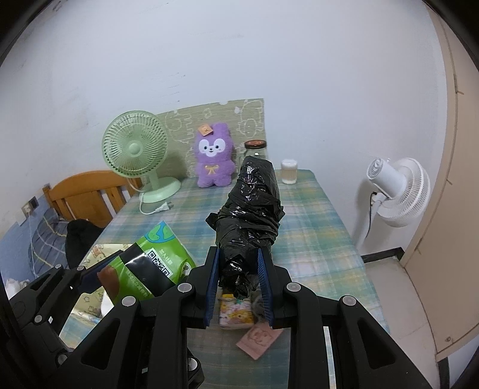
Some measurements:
> With a depth crop keeping only points farther than some threshold, which of the purple plush toy or the pink card at x=260, y=337 could be kept while the other is removed?
The purple plush toy
> Trimming the picture strip by strip from its top, does the pink card at x=260, y=337 survive longer than the black plastic bag roll?
Yes
> Would the lens need a shorter focus distance for the black plastic bag roll than for the purple plush toy?
Yes
